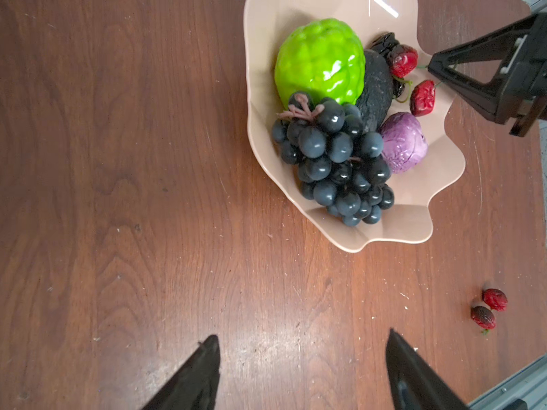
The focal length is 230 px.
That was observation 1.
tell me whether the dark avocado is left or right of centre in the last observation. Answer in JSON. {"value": "right"}
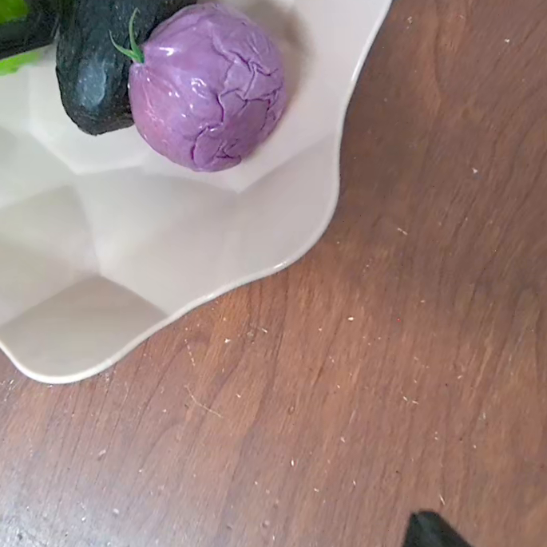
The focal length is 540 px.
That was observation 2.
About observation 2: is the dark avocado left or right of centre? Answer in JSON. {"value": "left"}
